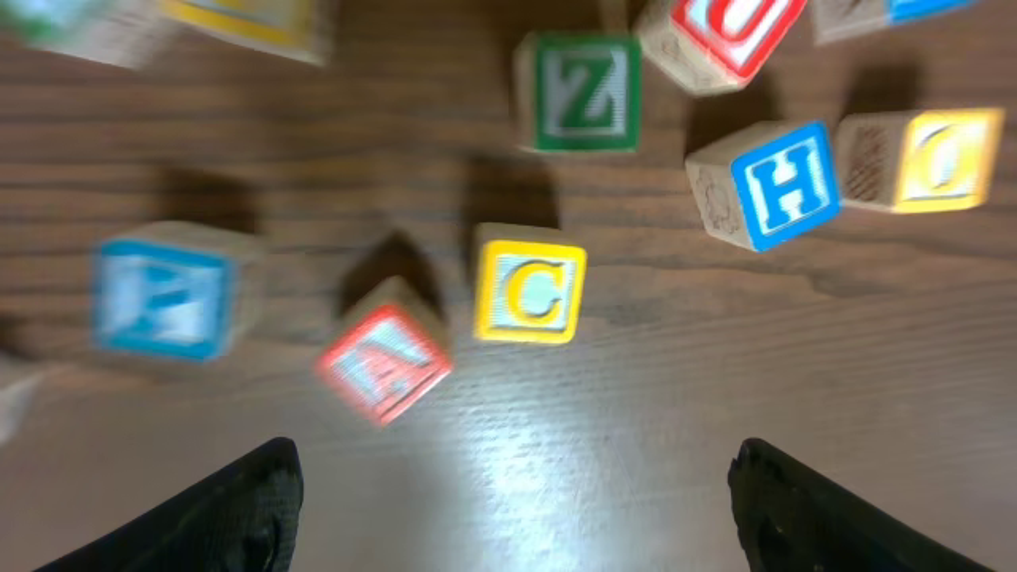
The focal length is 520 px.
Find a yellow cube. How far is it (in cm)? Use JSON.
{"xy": [916, 158], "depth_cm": 15.6}
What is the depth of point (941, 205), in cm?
16.2
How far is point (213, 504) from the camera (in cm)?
7.3
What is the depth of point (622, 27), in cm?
16.2
